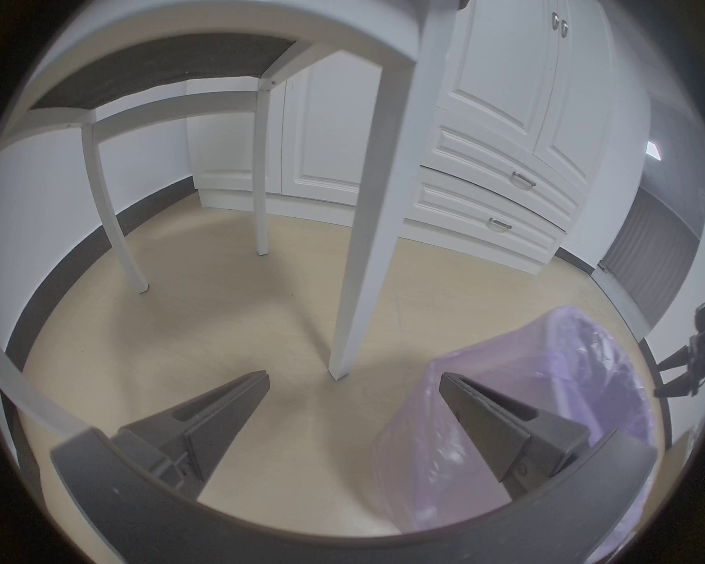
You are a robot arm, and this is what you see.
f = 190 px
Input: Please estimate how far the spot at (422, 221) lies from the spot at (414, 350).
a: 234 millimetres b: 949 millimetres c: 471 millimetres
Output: c: 471 millimetres
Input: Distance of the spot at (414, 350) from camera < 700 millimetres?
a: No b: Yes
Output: b: Yes
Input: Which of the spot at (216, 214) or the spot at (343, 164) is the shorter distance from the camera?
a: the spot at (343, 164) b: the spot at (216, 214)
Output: a: the spot at (343, 164)
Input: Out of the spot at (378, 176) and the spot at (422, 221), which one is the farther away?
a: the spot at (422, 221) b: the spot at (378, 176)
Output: a: the spot at (422, 221)
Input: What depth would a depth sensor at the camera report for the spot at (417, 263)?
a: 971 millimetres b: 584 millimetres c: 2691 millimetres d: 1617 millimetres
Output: b: 584 millimetres
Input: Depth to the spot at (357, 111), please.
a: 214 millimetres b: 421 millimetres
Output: b: 421 millimetres
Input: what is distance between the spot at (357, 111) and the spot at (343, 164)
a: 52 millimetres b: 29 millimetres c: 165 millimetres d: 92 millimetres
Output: c: 165 millimetres
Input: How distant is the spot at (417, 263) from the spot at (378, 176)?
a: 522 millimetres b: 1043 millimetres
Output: a: 522 millimetres
